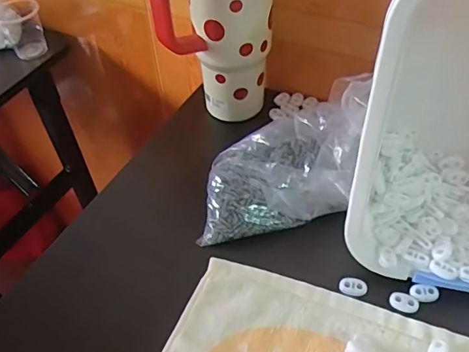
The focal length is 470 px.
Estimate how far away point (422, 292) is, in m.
0.39
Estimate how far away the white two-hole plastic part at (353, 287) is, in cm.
40.4
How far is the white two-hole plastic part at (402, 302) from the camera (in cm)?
39.0
